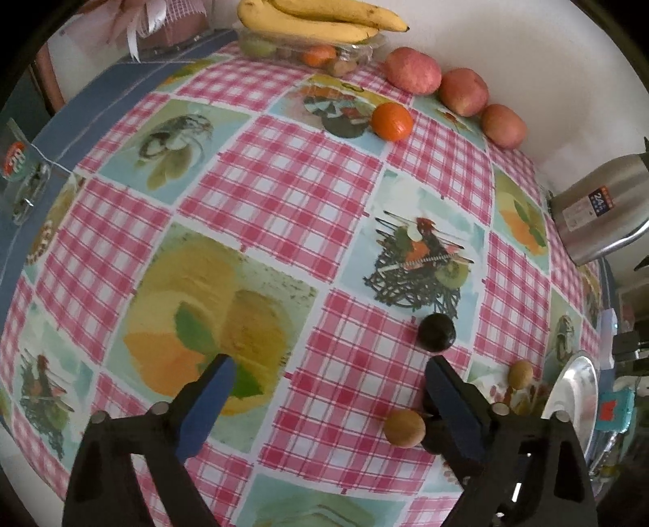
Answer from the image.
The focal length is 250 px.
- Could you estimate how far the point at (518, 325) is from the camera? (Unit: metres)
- about 0.189 m
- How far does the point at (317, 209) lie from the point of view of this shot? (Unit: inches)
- about 6.8 in
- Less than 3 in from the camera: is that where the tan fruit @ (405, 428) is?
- nope
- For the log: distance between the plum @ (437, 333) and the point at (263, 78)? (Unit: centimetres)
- about 30.6 cm
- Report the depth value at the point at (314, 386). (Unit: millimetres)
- about 142 mm
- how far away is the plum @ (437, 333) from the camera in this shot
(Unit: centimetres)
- about 14.7 cm
